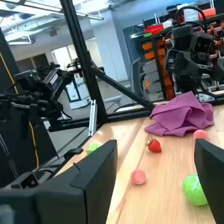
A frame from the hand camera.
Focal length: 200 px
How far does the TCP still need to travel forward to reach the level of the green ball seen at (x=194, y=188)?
14.8 cm

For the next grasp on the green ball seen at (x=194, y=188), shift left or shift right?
right

